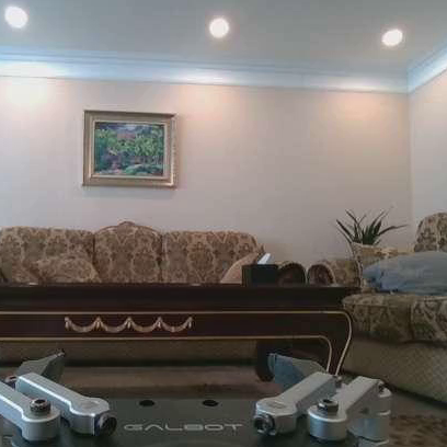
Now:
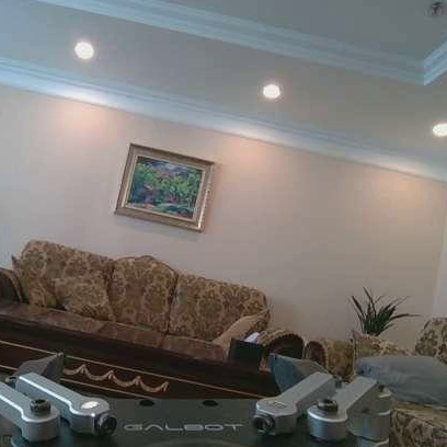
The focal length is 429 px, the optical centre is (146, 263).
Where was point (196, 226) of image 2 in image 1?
[169, 182]
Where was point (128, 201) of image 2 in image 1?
[95, 170]
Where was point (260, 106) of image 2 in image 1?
[209, 48]
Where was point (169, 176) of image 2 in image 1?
[131, 137]
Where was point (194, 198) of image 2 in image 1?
[161, 155]
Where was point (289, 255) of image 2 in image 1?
[267, 194]
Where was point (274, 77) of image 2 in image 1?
[219, 9]
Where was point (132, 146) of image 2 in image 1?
[86, 112]
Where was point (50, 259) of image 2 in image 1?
[27, 243]
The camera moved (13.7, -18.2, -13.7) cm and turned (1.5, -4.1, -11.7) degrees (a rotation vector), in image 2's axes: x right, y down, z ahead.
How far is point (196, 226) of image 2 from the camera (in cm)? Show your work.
Match in image 1: (169, 182)
Lens distortion: small
Without the rotation = (169, 182) rotated by (-1.5, 4.1, 11.7) degrees = (214, 202)
Parallax in y = 202 − 226 = -24 px
Pixels from centre = 202 − 263 = -61 px
Depth = (focal length × move down − pixels from centre × move ahead) ÷ parallax = (429 × (-18.2) − (-61) × (-13.7)) ÷ (-24) = (-7807.8 − 835.7) ÷ (-24) = -8643.5 ÷ (-24) = 360.1 cm
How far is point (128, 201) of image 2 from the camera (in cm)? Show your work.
Match in image 1: (95, 170)
Lens distortion: small
Without the rotation = (95, 170) rotated by (-1.5, 4.1, 11.7) degrees = (144, 177)
Parallax in y = 177 − 201 = -24 px
Pixels from centre = 177 − 263 = -86 px
Depth = (focal length × move down − pixels from centre × move ahead) ÷ parallax = (429 × (-18.2) − (-86) × (-13.7)) ÷ (-24) = (-7807.8 − 1178.2) ÷ (-24) = -8986 ÷ (-24) = 374.4 cm
